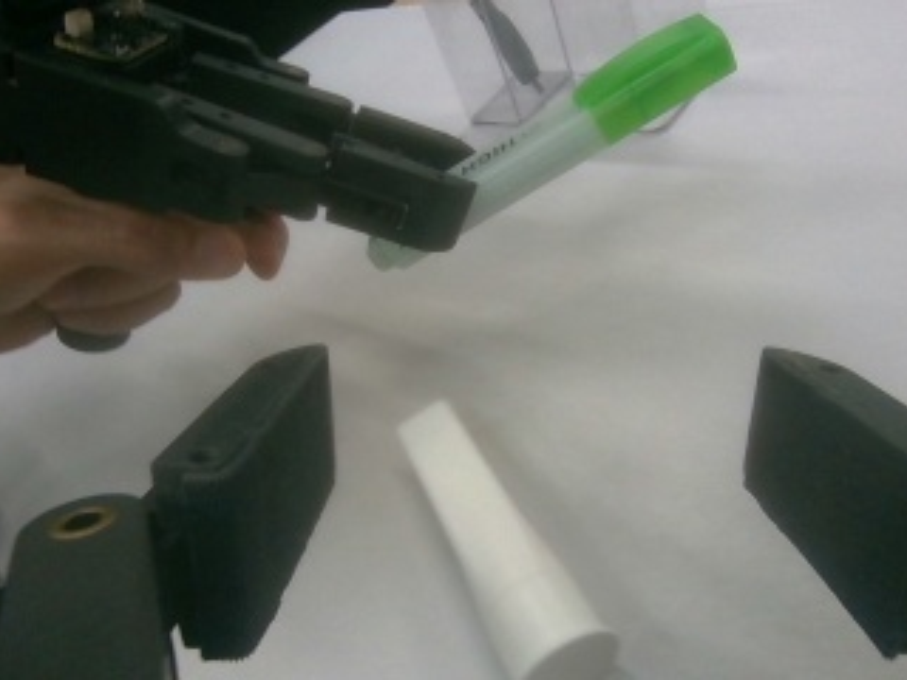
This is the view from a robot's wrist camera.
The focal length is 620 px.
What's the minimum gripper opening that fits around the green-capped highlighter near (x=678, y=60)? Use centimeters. Approximately 1.7 centimeters.
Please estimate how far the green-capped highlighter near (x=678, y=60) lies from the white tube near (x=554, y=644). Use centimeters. Approximately 15.0 centimeters.
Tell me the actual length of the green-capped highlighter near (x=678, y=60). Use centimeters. Approximately 7.9 centimeters.
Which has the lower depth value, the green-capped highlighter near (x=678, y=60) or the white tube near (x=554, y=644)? The white tube.
